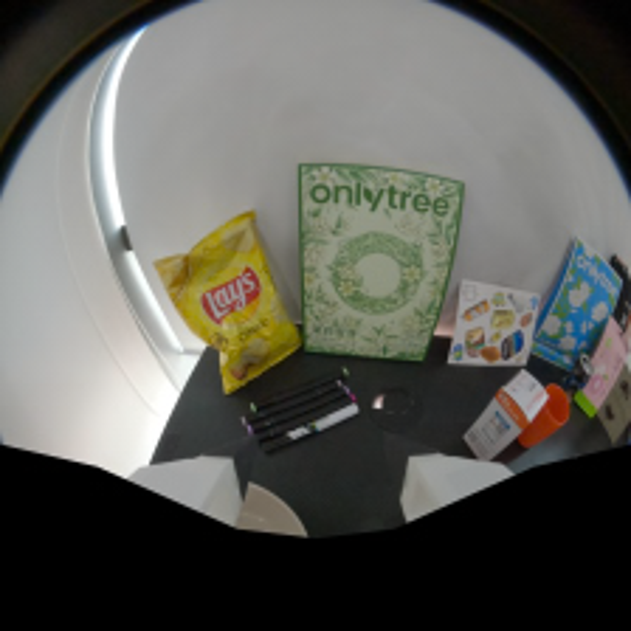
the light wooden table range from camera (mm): no light wooden table in this image
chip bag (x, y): x=232, y=302
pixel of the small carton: x=502, y=415
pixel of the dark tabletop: x=353, y=466
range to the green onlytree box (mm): 306
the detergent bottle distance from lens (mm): not in view
